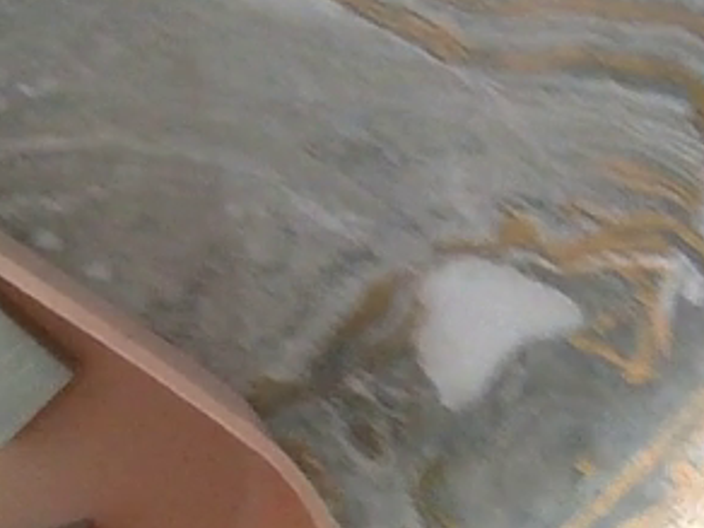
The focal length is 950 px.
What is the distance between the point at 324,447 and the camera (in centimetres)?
12.2

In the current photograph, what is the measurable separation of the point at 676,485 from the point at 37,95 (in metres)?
0.096

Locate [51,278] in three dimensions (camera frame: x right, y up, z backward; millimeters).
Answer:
(-33, -2, -110)

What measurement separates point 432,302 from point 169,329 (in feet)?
0.107

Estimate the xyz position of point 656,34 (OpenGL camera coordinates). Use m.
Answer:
(0.040, 0.030, -0.120)

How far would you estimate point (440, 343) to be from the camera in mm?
122

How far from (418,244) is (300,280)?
0.051 ft

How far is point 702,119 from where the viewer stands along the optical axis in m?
0.122

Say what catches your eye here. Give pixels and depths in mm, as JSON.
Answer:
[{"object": "salmon tray", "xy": [264, 514], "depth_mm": 121}]

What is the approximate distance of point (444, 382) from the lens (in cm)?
12.2

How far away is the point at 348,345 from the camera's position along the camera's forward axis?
12.1 centimetres

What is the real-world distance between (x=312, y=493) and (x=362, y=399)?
0.014 m

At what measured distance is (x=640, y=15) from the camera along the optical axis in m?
0.120

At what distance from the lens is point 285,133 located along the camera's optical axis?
0.388ft

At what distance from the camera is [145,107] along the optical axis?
11.7 centimetres
